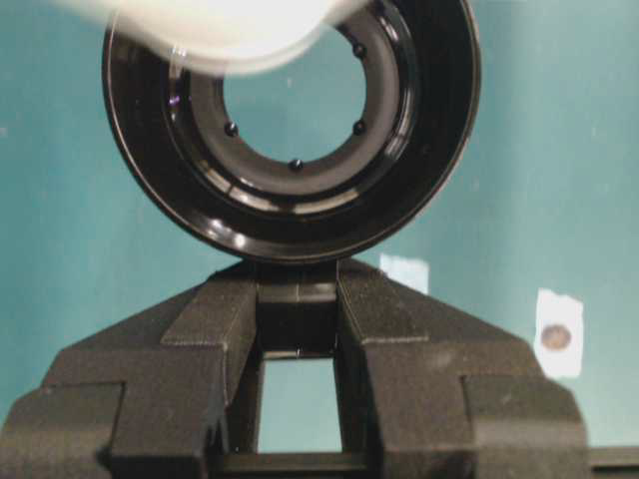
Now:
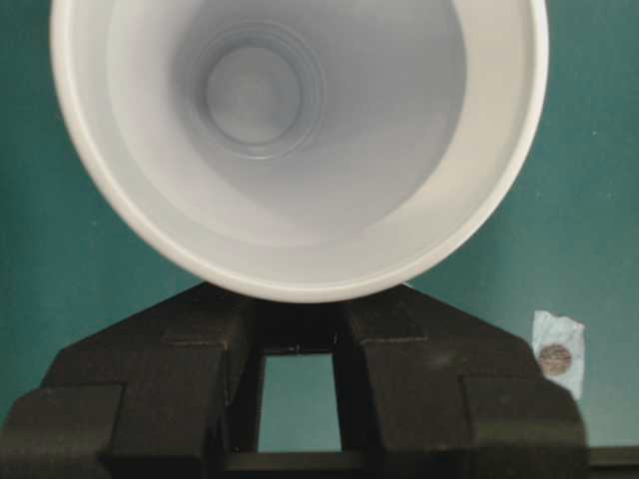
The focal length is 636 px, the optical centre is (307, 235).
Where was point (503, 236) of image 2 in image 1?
[510, 223]
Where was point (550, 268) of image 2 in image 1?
[552, 254]
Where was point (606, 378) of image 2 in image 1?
[603, 356]
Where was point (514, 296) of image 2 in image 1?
[520, 279]
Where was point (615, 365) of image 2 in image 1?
[611, 344]
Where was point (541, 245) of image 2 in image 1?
[544, 233]
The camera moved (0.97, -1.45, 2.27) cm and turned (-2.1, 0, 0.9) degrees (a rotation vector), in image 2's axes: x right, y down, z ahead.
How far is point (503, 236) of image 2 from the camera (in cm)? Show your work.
In image 1: (510, 223)
Lens distortion: small
Without the rotation = (510, 223) rotated by (2.1, 0, -0.9) degrees = (510, 196)
Disparity in y = 196 - 236 = -40 px
Pixels from centre = 196 - 235 = -39 px
Depth = (focal length × move down - pixels from centre × move ahead) / disparity = (636 × (-1.45) - (-39) × 2.27) / (-40) = (-922.2 - (-88.53)) / (-40) = -833.67 / (-40) = 20.8 cm
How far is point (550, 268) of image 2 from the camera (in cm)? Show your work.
In image 1: (552, 254)
Lens distortion: small
Without the rotation = (552, 254) rotated by (2.1, 0, -0.9) degrees = (552, 227)
Disparity in y = 227 - 268 = -41 px
Pixels from centre = 227 - 235 = -8 px
Depth = (focal length × move down - pixels from centre × move ahead) / disparity = (636 × (-1.45) - (-8) × 2.27) / (-41) = (-922.2 - (-18.16)) / (-41) = -904.04 / (-41) = 22.0 cm
